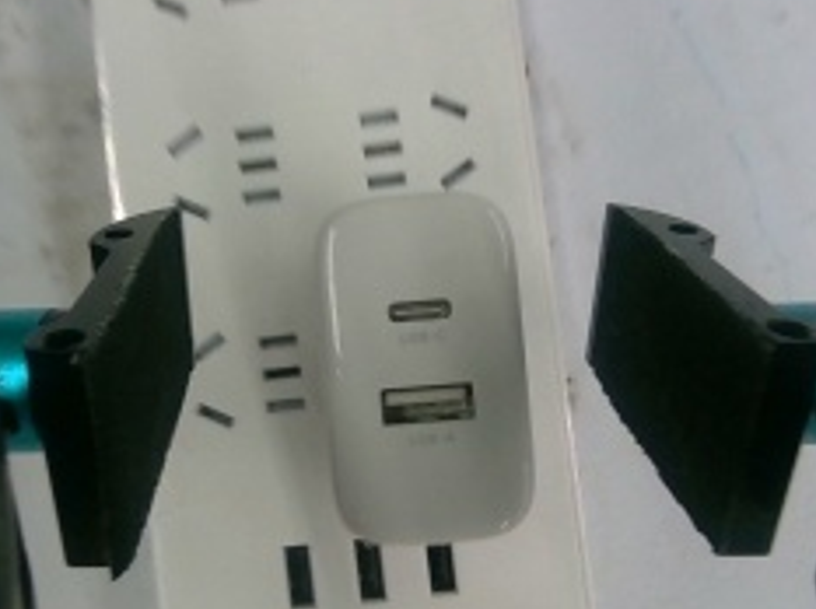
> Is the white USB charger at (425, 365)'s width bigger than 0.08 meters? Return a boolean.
False
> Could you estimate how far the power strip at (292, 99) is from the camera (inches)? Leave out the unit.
5.9
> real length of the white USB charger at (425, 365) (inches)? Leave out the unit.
2.6
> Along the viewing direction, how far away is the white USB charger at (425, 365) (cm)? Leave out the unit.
14.6
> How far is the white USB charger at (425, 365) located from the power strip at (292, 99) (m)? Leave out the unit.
0.059
